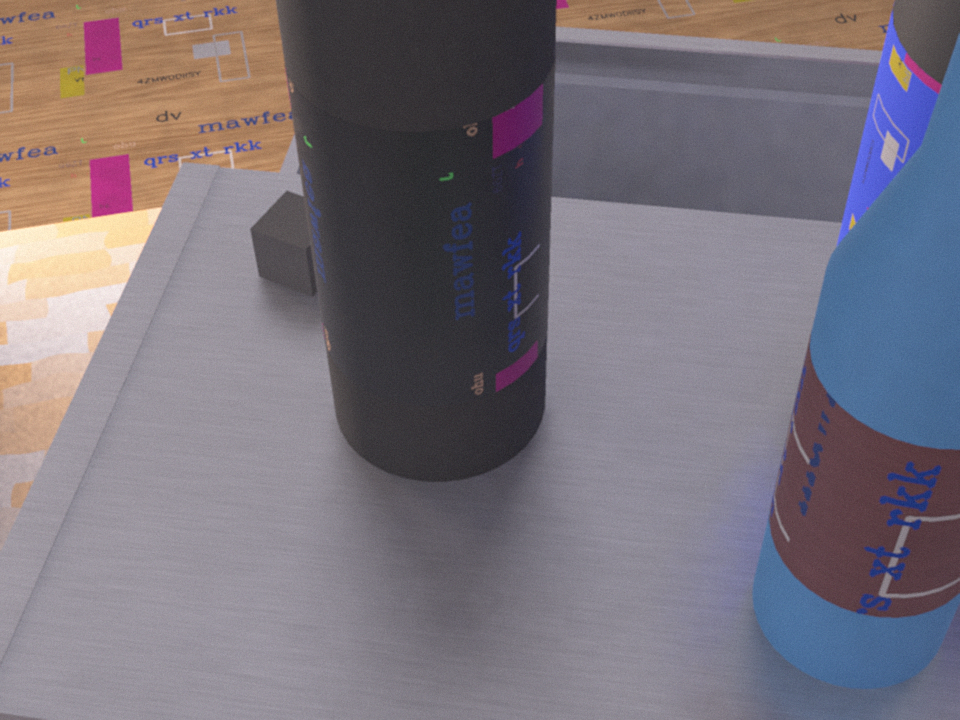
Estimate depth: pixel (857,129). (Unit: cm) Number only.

67.9

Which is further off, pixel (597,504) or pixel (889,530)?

pixel (597,504)

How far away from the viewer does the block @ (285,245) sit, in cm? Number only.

51.9

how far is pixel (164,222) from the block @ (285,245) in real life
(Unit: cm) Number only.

7.2

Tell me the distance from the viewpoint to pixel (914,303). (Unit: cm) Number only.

31.1

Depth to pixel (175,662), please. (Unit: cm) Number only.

42.6

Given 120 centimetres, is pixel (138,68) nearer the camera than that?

no

